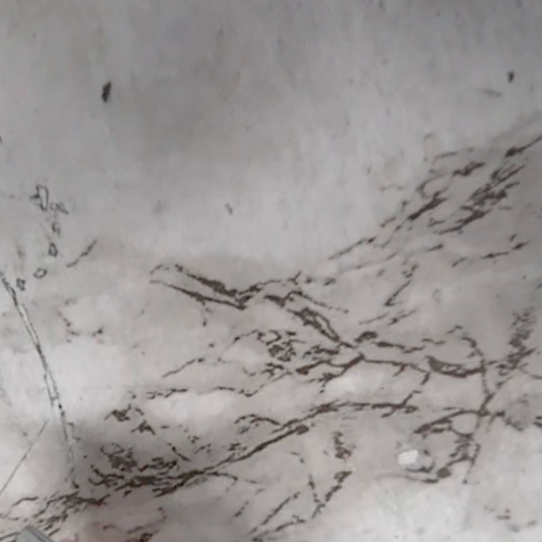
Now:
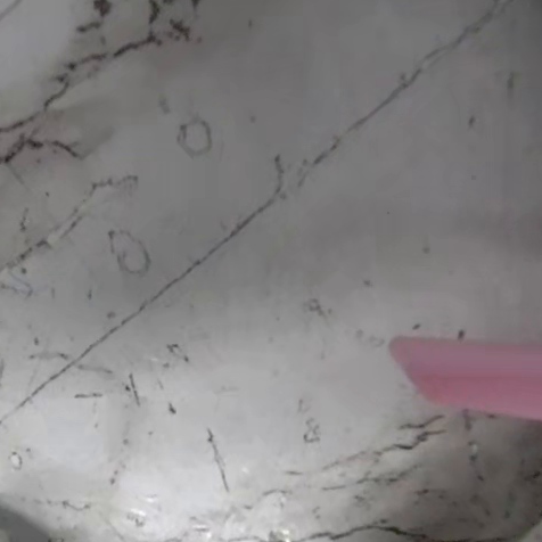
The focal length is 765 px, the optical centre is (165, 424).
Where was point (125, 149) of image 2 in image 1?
out of view
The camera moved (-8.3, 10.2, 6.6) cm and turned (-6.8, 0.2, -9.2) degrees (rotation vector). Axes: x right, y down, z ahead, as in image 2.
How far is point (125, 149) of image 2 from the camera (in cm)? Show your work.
In image 1: out of view, so can't triangulate
Depth by eye: about 13.5 cm
